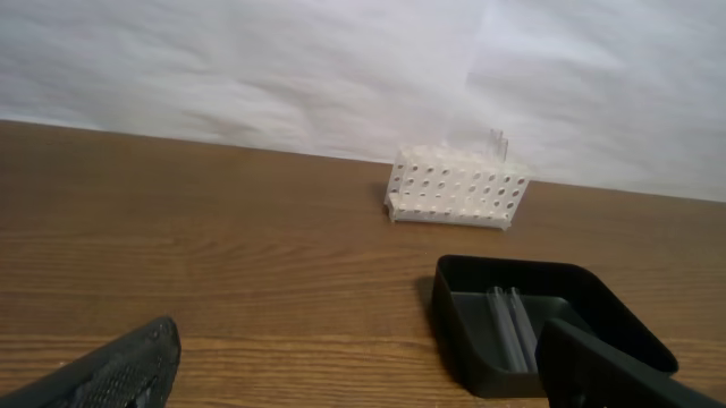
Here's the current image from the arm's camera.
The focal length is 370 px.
If you compare the tray at (x=455, y=317) and the stored tubes at (x=506, y=325), the one nearest the gripper jaws is the tray.
In this image, the rack at (x=456, y=189) sits on the gripper's right.
The forward offset of the rack at (x=456, y=189) from the gripper's fingertips along the approach axis is 39.3cm.
